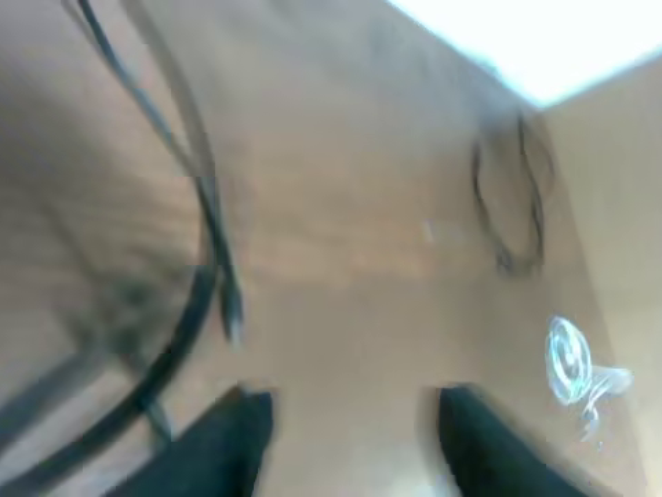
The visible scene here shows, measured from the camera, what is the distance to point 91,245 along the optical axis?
0.23 m

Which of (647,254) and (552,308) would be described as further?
(647,254)

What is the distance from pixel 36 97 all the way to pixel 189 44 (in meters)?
0.11

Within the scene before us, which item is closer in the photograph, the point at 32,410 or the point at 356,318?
the point at 32,410

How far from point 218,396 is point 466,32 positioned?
0.61 meters

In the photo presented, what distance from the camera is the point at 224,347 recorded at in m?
0.27

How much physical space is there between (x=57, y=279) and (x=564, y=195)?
892 millimetres

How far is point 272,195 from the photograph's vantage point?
32.9cm

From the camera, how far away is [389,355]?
1.234 feet

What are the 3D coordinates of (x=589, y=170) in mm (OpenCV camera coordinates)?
(500, -151, 840)

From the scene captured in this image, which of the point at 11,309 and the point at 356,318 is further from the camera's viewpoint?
the point at 356,318

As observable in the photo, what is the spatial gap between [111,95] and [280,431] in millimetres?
224

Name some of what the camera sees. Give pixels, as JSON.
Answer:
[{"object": "black cable", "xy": [204, 276]}]

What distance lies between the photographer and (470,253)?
531 mm

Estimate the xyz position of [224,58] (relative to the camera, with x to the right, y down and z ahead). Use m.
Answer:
(-0.077, -0.138, 0.329)

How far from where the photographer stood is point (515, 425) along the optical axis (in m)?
0.50

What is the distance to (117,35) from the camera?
27.3cm

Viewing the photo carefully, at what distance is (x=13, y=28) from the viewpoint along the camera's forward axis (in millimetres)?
233
